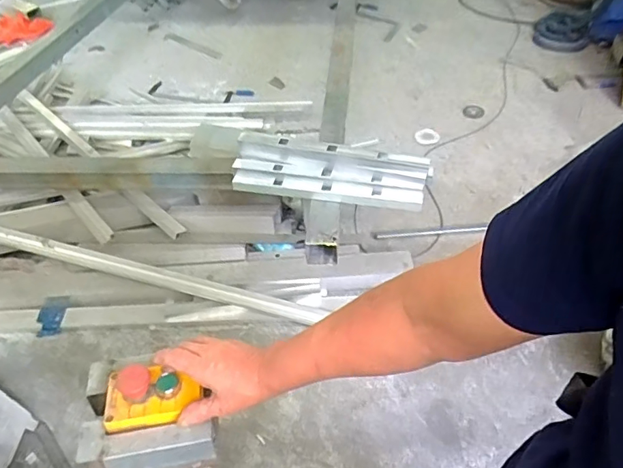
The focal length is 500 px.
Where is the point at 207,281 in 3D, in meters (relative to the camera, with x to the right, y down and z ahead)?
(-0.335, 0.153, 1.621)

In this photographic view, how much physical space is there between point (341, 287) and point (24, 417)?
0.984 metres

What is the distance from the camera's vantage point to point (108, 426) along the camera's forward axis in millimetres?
574

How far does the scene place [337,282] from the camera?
1668mm

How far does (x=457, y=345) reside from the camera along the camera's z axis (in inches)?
15.85

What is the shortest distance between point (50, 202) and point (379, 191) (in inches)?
48.71

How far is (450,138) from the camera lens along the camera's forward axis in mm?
2234

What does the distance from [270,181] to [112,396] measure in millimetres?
823

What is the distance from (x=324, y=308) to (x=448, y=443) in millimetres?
524

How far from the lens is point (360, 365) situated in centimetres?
47.5

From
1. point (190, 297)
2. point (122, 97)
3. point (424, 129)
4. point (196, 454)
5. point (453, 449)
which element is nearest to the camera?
point (196, 454)

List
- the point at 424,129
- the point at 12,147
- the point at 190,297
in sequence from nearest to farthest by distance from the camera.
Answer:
the point at 190,297
the point at 12,147
the point at 424,129

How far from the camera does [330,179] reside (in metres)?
1.302

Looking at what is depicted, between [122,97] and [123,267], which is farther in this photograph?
[122,97]

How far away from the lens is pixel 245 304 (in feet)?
5.247

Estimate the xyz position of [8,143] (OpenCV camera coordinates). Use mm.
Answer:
(-1225, -365, 2034)

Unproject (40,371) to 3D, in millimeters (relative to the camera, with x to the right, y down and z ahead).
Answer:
(-820, 416, 1523)

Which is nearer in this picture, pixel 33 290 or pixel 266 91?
pixel 33 290

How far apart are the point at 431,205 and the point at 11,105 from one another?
71.65 inches

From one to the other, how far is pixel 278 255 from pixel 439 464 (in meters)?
0.803

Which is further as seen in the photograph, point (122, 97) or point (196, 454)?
point (122, 97)

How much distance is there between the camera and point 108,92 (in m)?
2.558

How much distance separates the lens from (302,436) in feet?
4.463
